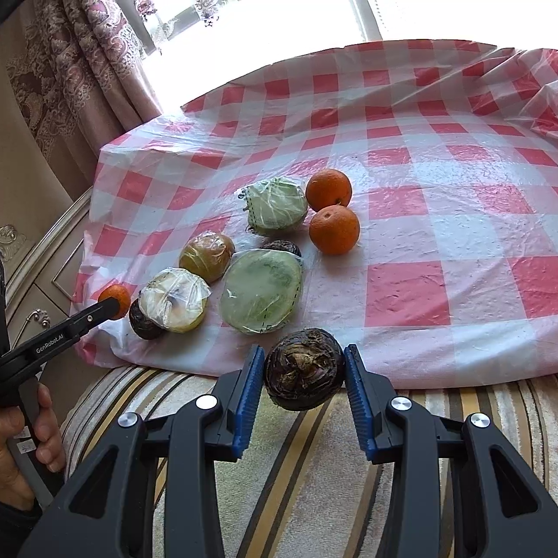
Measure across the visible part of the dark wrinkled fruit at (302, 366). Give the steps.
True span ≈ 3.5 cm
Opposite edges: (290, 333), (318, 406)
Apparent span = √((318 − 290)² + (406 − 333)²) = 78 px
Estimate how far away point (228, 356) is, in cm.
18.6
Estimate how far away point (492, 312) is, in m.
0.140
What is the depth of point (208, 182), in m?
0.444
